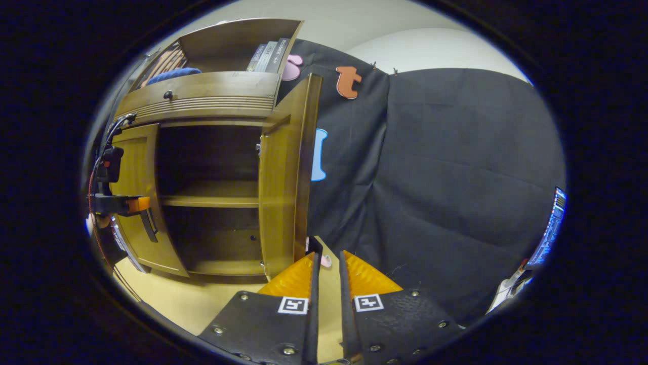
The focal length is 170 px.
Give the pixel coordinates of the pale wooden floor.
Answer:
[202, 299]

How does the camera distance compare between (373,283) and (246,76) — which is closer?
(373,283)

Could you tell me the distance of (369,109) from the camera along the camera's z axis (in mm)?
880

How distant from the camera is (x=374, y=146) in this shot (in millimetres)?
958

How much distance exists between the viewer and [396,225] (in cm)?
83.8

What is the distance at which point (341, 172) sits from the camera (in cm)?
90.7

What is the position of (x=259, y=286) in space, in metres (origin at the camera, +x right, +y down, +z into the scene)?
(-0.226, 0.390, 0.429)

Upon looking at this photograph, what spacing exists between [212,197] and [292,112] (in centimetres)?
39.1

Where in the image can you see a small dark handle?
[314, 246]

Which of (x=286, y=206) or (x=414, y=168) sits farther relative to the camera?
(x=414, y=168)

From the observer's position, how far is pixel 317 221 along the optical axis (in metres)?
0.941

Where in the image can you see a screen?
(552,228)

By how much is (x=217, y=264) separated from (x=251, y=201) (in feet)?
1.112

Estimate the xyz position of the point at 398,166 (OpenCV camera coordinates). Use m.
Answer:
(0.418, -0.132, 0.859)

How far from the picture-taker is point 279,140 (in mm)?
166

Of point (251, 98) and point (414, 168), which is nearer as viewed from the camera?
point (251, 98)

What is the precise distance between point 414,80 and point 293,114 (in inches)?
42.11

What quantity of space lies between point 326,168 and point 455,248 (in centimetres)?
80.8

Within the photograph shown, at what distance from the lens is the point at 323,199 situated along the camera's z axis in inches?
35.95

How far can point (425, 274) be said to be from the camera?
2.006 ft
